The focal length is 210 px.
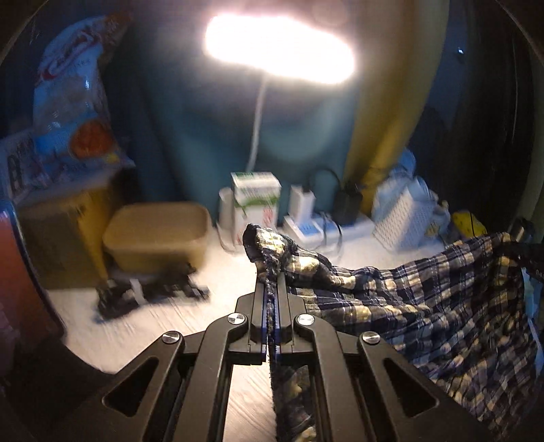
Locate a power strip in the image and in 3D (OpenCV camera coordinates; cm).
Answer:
[316, 226], at (8.3, 0.4, 37.5)

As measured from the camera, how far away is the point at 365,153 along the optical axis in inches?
13.65

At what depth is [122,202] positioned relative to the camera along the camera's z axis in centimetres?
29.1

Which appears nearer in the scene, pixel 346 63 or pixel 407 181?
pixel 346 63

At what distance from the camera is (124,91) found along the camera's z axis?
0.214m

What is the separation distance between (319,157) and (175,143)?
9.06 inches

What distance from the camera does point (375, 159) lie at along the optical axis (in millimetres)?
353

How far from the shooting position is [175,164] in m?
0.313

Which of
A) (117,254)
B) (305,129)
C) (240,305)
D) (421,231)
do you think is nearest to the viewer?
(240,305)

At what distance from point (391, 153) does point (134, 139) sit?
0.455 meters

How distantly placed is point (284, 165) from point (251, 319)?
11.49 inches

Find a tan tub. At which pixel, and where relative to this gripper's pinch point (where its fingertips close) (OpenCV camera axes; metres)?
(156, 235), offset (-0.156, -0.020, 0.126)

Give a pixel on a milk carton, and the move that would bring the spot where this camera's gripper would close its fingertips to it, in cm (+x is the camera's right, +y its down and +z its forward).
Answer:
(255,201), offset (-2.2, -6.9, 17.3)

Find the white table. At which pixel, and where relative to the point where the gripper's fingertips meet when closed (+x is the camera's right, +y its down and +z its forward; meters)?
(143, 326), offset (-0.152, 0.087, 0.063)

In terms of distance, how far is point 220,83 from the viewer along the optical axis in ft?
0.729

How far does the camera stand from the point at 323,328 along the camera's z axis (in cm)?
6.8

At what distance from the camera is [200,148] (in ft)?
0.975

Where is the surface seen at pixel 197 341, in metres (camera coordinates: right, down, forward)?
(-0.026, 0.042, 0.063)

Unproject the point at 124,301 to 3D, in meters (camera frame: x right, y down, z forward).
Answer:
(-0.189, 0.100, 0.207)

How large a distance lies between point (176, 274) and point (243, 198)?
0.465ft

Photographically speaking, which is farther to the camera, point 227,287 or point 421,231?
point 421,231
